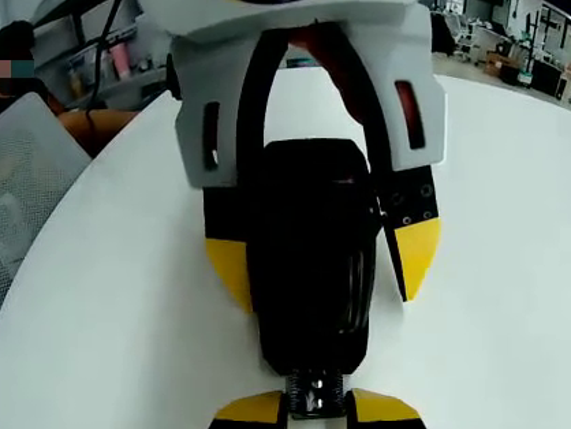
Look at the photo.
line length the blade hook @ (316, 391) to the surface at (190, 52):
6 in
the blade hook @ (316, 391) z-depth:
4 in
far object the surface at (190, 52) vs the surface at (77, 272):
the surface at (77, 272)
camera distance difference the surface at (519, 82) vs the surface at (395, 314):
107 in
